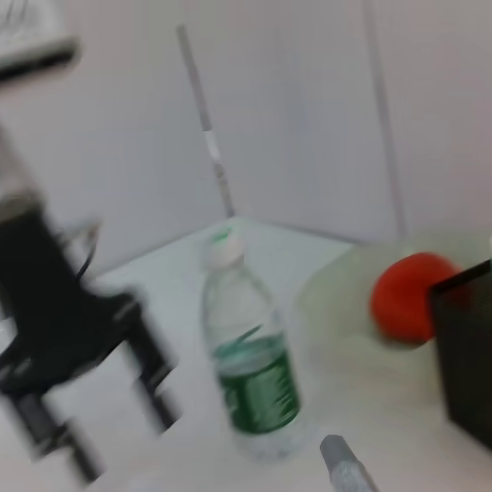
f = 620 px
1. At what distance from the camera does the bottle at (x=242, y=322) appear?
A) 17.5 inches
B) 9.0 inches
A)
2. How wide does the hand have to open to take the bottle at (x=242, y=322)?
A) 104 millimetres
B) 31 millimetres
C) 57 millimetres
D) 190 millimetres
C)
